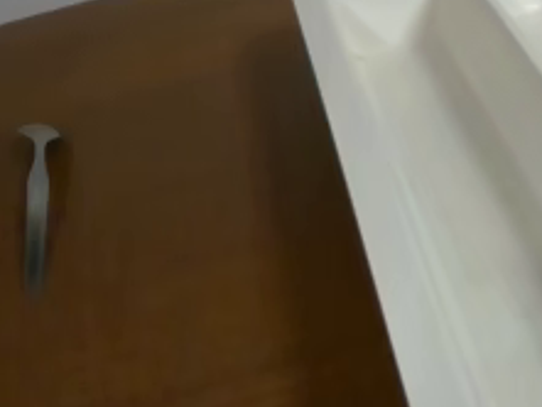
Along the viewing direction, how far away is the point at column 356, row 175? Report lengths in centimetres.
~30.7 cm
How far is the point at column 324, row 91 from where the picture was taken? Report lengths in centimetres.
~35.8 cm
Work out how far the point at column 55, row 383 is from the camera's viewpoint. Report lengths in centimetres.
~33.3 cm
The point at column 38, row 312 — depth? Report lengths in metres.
~0.367 m
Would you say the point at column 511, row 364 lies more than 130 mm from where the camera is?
yes
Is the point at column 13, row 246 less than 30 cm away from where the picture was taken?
no
